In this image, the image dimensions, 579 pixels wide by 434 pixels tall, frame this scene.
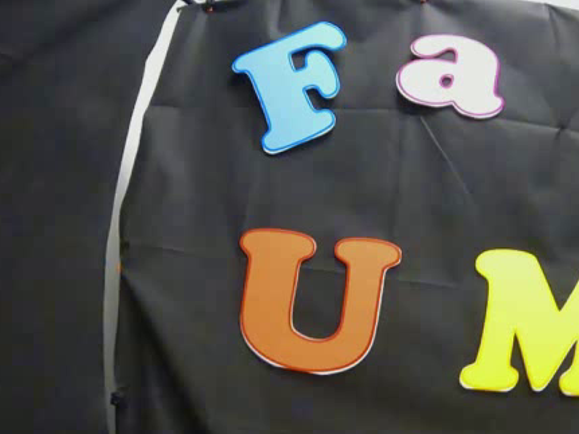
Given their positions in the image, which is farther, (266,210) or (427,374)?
(266,210)

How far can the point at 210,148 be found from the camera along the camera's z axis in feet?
3.217

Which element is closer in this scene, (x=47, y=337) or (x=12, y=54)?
(x=12, y=54)

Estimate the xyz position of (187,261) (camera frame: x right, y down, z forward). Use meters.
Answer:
(-0.221, 0.105, 0.903)

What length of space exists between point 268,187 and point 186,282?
0.955 feet

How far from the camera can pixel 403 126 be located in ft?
2.797

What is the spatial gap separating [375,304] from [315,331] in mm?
132

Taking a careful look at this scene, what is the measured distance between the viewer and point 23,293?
71.1cm

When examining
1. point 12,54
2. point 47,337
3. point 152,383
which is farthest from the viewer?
point 152,383

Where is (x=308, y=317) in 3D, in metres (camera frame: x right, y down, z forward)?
(0.036, 0.221, 0.807)

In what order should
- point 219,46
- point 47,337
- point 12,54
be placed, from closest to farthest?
point 12,54 → point 47,337 → point 219,46

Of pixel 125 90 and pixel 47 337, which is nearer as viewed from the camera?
pixel 47 337

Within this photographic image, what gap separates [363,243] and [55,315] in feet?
2.137

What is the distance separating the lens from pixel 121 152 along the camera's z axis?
0.943 m

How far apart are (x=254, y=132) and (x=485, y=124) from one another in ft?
1.656

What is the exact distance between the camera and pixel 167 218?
93.8cm

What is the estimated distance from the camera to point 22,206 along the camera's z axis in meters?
0.717

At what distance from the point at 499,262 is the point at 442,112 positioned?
1.213 feet

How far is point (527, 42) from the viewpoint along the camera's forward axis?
0.827 m

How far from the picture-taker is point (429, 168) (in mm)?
815

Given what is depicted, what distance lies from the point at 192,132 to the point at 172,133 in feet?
0.165

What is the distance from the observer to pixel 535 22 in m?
0.830

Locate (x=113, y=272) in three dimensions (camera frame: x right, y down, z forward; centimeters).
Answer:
(-41.3, 13.6, 93.5)
